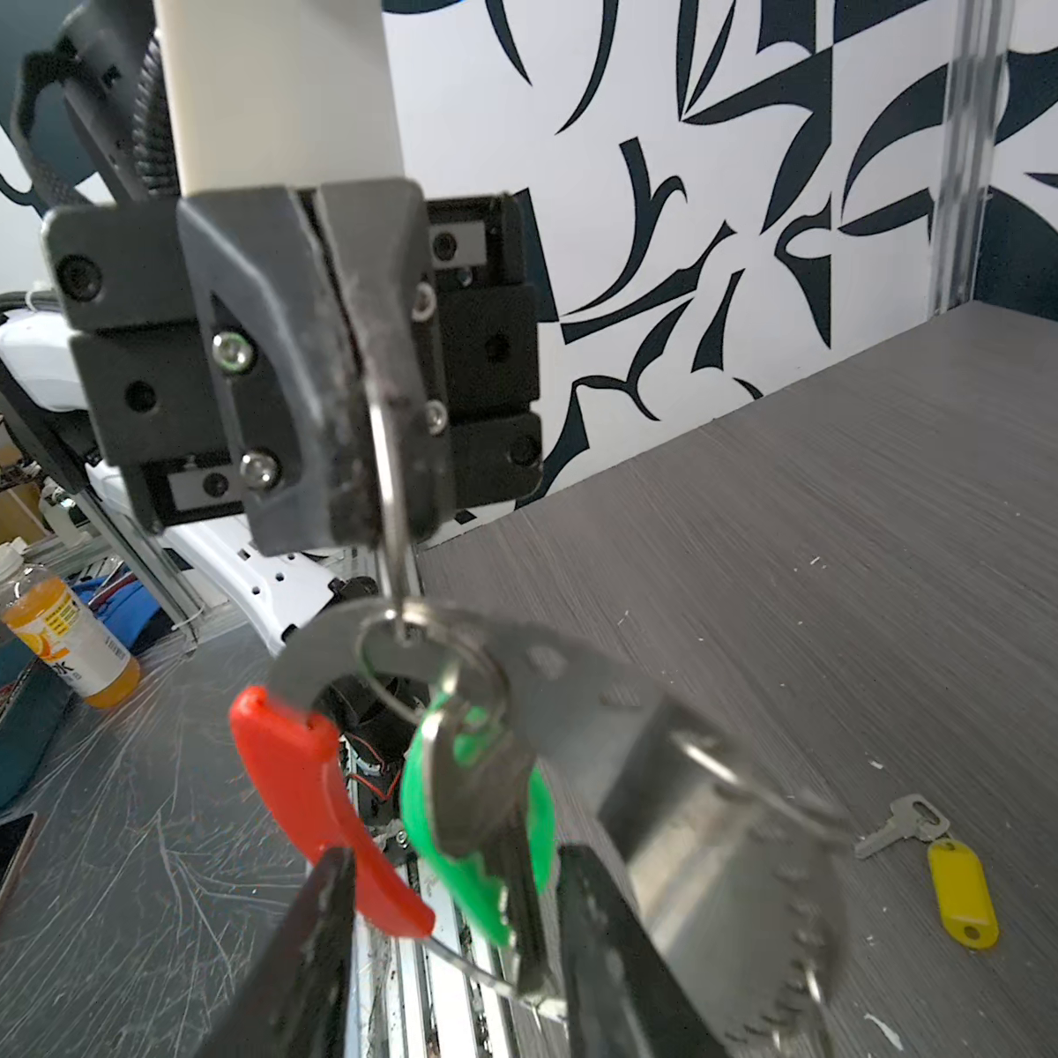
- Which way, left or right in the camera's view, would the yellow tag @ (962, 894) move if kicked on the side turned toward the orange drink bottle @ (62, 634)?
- right
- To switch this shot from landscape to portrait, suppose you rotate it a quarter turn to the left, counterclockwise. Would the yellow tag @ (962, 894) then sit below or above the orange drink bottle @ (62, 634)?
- above
